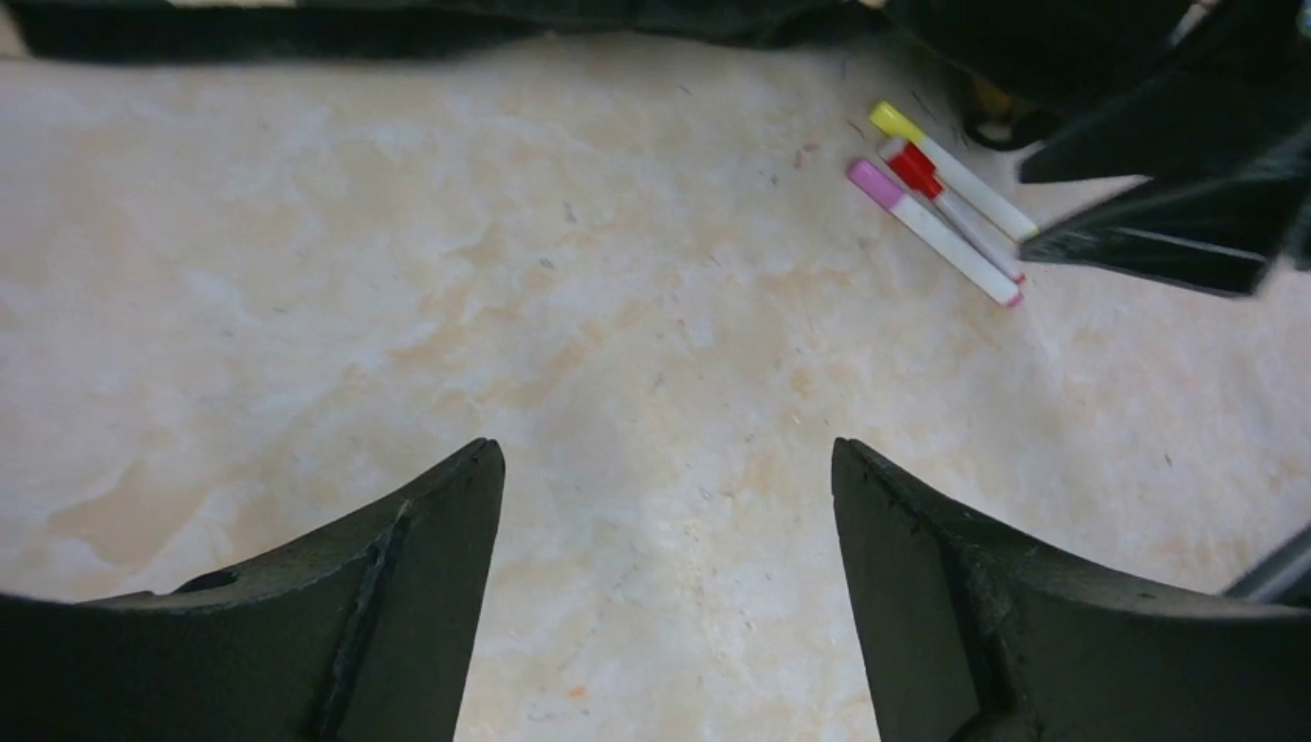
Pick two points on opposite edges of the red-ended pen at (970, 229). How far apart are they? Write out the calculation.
Real size ≈ 10.9 cm
Edge pixels: (888, 140), (1018, 281)
Size in the image = sqrt((1018 - 888)^2 + (281 - 140)^2) = 192 px
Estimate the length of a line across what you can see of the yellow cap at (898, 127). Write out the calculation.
Real size ≈ 2.8 cm
Edge pixels: (876, 108), (916, 143)
Size in the image = sqrt((916 - 876)^2 + (143 - 108)^2) = 53 px
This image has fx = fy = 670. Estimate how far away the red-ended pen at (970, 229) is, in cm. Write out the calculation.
Distance from the camera = focal length * real size / size in the image = 670 * 10.9 / 192 = 38.0 cm
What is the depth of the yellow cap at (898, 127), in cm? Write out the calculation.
Distance from the camera = focal length * real size / size in the image = 670 * 2.8 / 53 = 35.4 cm
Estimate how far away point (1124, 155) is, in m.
0.266
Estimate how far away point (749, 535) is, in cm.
29.1
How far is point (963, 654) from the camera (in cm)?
8.3
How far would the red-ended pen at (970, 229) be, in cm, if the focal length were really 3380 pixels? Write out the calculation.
Distance from the camera = focal length * real size / size in the image = 3380 * 10.9 / 192 = 191.9 cm
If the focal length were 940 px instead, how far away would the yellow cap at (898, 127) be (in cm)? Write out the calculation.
Distance from the camera = focal length * real size / size in the image = 940 * 2.8 / 53 = 49.7 cm
